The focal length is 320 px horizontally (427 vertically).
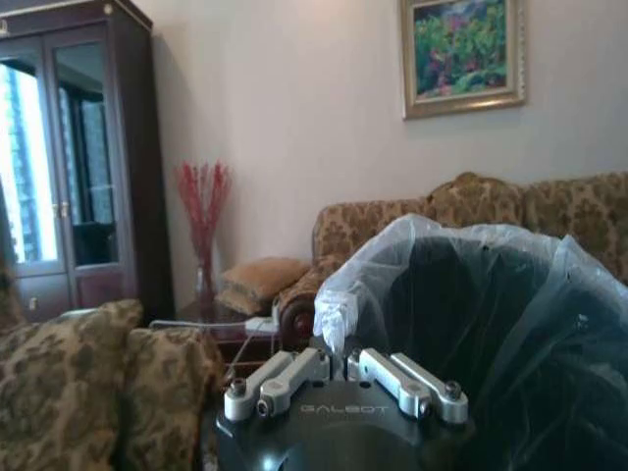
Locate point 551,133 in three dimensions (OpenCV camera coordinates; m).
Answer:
(1.558, -0.506, 2.091)

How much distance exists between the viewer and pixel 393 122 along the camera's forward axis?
2188 mm

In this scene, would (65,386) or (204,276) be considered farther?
(204,276)

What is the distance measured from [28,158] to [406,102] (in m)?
2.499

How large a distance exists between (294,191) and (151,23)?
53.83 inches

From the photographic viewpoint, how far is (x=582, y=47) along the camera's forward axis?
2058 millimetres

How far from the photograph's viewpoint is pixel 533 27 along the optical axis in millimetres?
2084

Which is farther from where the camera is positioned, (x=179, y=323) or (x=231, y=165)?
(x=231, y=165)

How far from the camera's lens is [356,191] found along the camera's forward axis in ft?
7.309

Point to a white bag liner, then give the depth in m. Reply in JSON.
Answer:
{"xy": [431, 255], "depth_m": 0.250}

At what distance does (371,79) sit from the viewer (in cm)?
219.1

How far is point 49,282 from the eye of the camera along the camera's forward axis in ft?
6.644

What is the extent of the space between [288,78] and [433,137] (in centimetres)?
104.7

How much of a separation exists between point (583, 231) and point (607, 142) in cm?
66.4

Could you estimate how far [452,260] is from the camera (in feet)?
0.825

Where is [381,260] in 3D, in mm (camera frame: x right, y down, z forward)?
(48, 14, 237)

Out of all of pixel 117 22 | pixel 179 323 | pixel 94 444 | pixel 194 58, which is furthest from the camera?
pixel 194 58

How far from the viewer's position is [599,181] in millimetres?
1823
